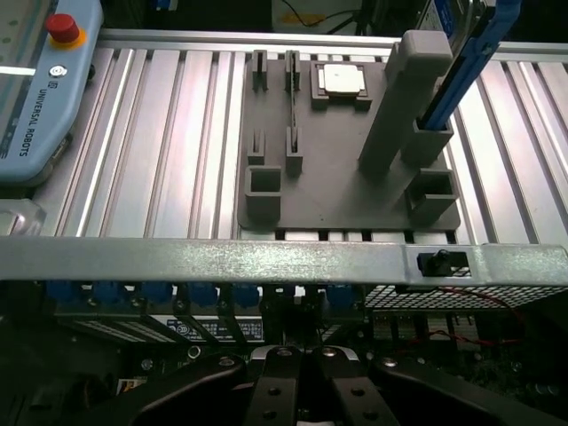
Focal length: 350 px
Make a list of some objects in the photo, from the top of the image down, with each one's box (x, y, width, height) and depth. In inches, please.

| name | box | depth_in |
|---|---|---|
| blue tool | [420, 0, 102, 130] | 9.1 |
| blue tool | [0, 0, 103, 186] | 14.3 |
| white square chip | [320, 64, 45, 31] | 15.1 |
| blue tool | [45, 280, 37, 24] | 6.0 |
| blue tool | [139, 281, 34, 23] | 6.0 |
| blue tool | [91, 281, 37, 24] | 6.0 |
| blue tool | [187, 282, 31, 25] | 6.0 |
| blue tool | [232, 284, 28, 25] | 6.1 |
| blue tool | [326, 285, 29, 25] | 6.2 |

